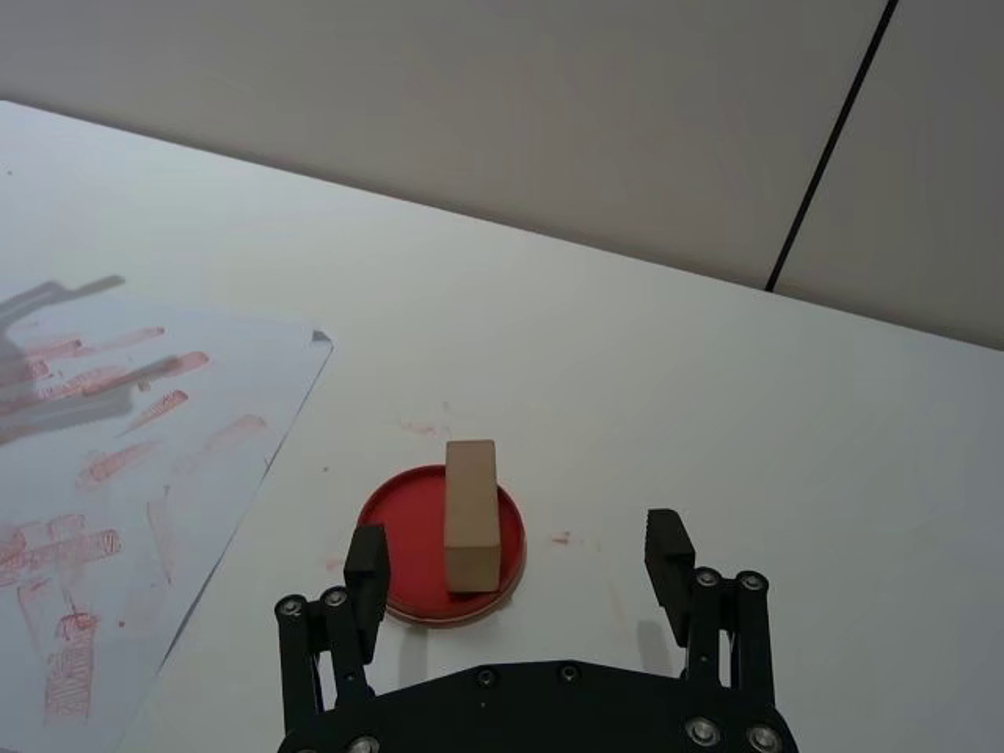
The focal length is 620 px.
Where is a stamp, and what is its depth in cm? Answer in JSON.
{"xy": [471, 510], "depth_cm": 21.7}
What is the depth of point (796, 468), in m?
0.30
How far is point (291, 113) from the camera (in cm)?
44.3
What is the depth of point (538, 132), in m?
0.40
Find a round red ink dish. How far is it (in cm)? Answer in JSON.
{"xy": [411, 501], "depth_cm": 25.9}
